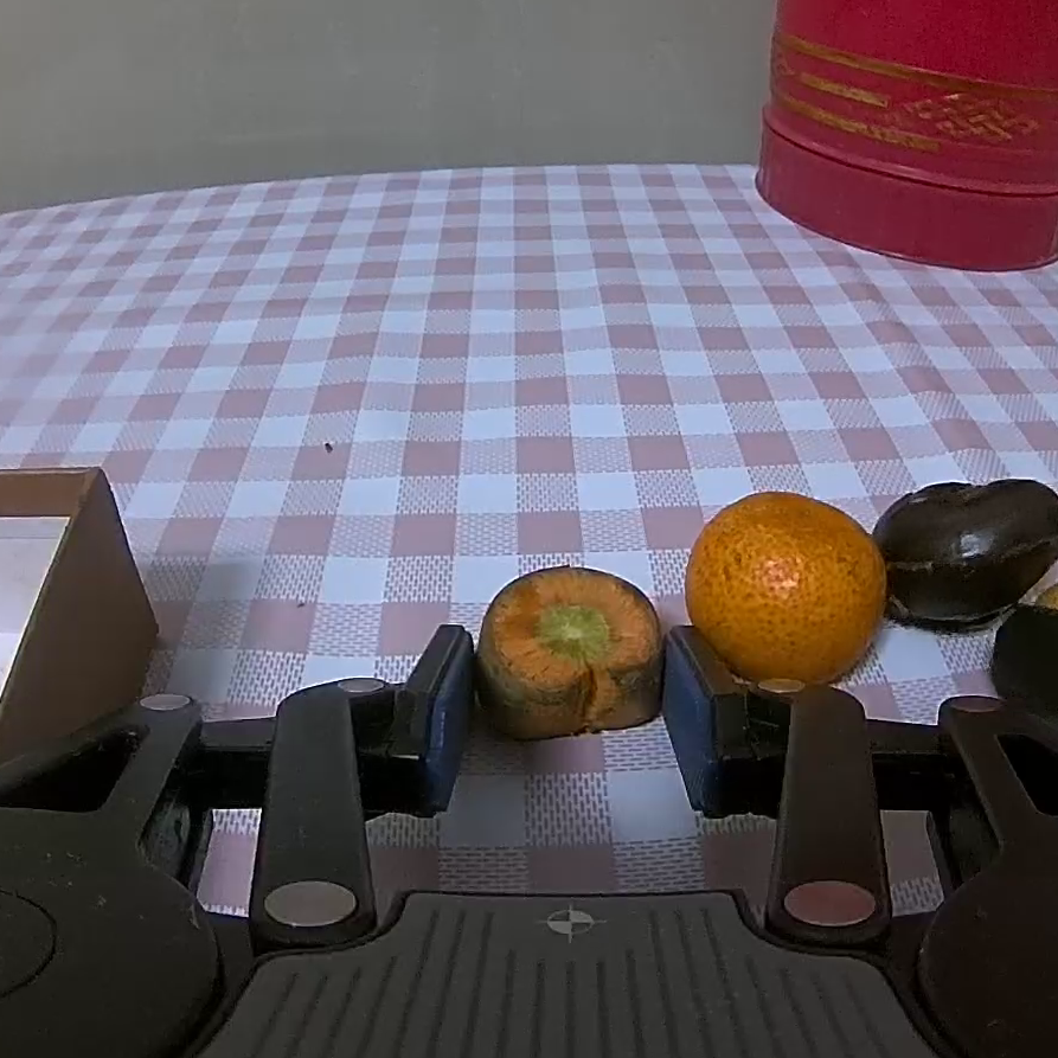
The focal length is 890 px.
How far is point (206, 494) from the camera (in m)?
0.214
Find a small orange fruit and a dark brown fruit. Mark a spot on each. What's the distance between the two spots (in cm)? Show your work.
Small orange fruit: at (784, 587), depth ≈ 15.0 cm
Dark brown fruit: at (962, 549), depth ≈ 15.8 cm
Offset in the image plane ≈ 3.8 cm
Depth offset = 15.8 - 15.0 = 0.8 cm
Straight-line distance = √(offset in the image plane² + depth offset²) = √(3.8² + 0.8²) = 3.9 cm
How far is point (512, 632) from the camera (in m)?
0.143
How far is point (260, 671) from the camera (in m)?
0.168
